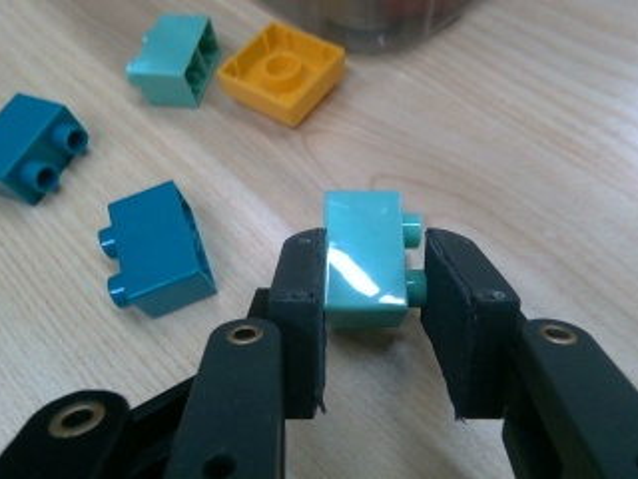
lens-to-orange brick at 282,70 distance (cm) = 15.3
camera range to the light teal brick at 363,262 (cm) = 9.2
spatial distance the spot at 553,54 to the light teal brick at 363,262 (cm) = 12.6
the spot at 230,168 depth from viewpoint (cm) = 14.4
spatial distance the orange brick at 282,70 to the spot at 477,222 (cm) = 8.5
the spot at 477,222 camera depth (cm) = 12.6
estimated depth of the spot at 80,370 (cm) = 11.6
